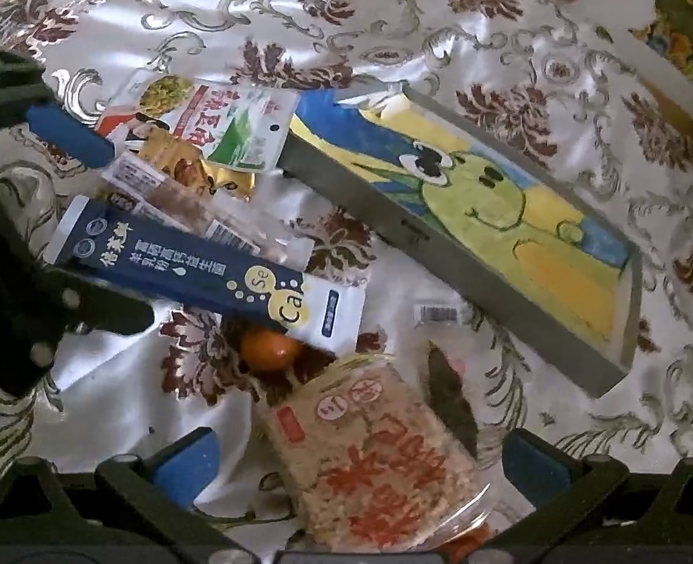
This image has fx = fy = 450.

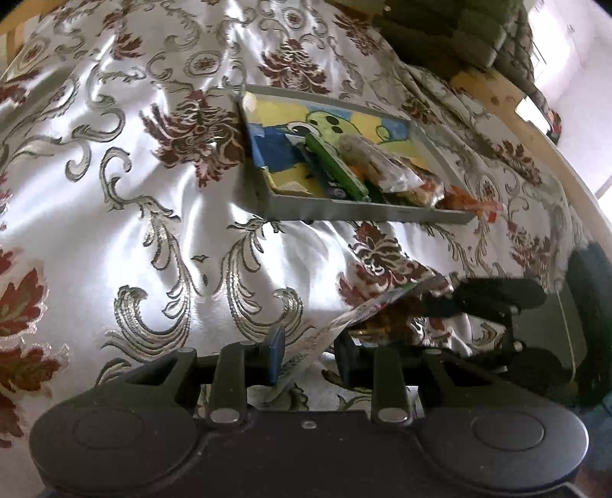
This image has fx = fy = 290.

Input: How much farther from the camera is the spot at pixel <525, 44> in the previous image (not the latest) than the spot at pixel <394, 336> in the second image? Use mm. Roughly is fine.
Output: 366 mm
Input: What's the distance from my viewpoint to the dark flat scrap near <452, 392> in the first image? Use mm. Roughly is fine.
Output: 257 mm
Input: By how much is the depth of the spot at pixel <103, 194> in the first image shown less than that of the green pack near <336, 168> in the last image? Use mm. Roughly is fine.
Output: 62 mm
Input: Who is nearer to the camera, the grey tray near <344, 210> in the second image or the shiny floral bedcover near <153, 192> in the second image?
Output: the shiny floral bedcover
